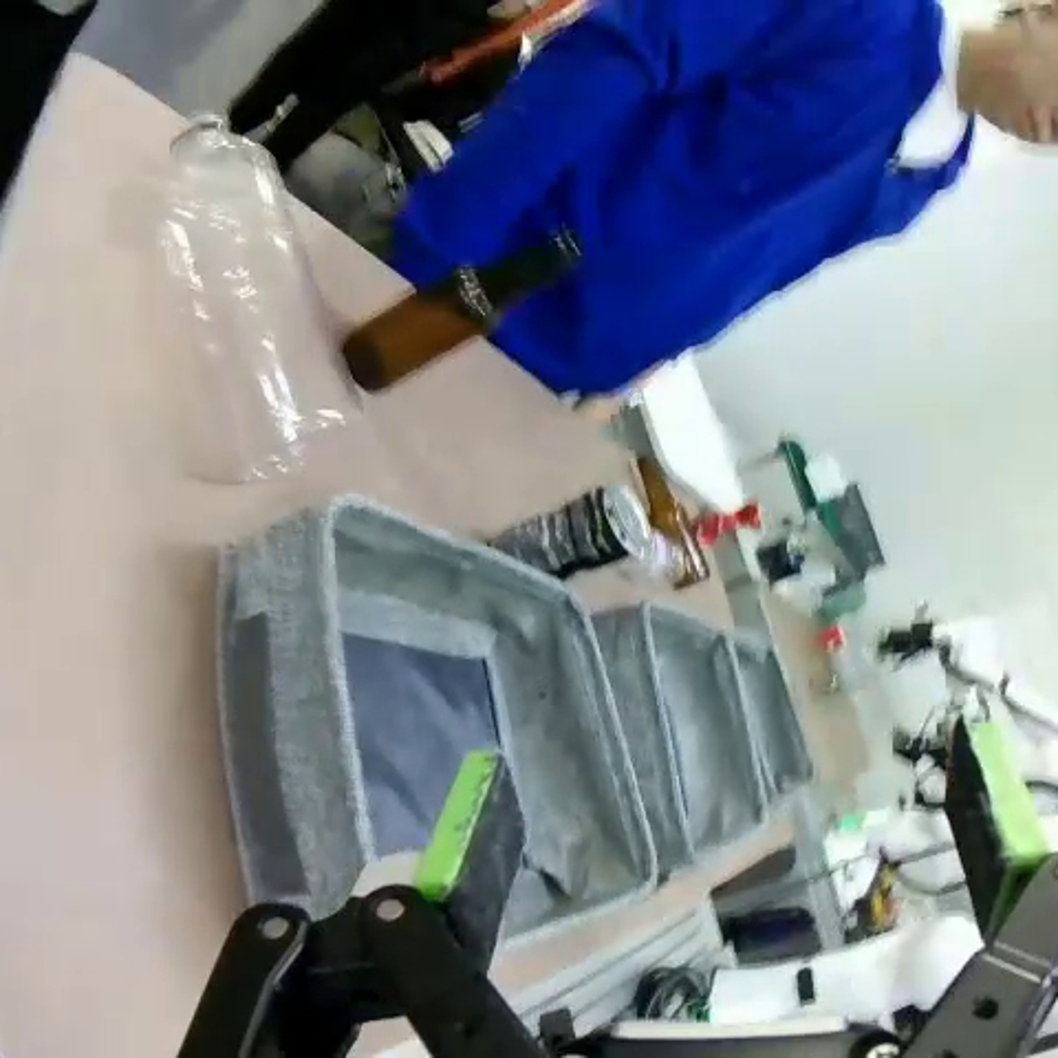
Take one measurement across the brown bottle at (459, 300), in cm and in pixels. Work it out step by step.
True size: about 4.5 cm
Endpoints: (447, 278), (478, 334)
Size in pixels = sqrt((478 - 447)^2 + (334 - 278)^2) = 64 px
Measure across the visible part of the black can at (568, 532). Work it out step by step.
True size: about 5.1 cm
Endpoints: (562, 507), (579, 571)
Size in pixels = sqrt((579 - 562)^2 + (571 - 507)^2) = 66 px
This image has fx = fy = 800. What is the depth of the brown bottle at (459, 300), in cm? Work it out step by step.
Distance = focal length * true size / size in pixels = 800 * 4.5 / 64 = 56.2 cm
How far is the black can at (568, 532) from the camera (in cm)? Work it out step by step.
Distance = focal length * true size / size in pixels = 800 * 5.1 / 66 = 61.8 cm
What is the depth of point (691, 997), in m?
0.916
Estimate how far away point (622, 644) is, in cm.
62.2
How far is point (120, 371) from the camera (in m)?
0.361
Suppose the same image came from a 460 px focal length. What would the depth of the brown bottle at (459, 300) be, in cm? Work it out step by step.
Distance = focal length * true size / size in pixels = 460 * 4.5 / 64 = 32.3 cm
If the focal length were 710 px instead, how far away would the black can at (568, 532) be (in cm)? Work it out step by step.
Distance = focal length * true size / size in pixels = 710 * 5.1 / 66 = 54.9 cm
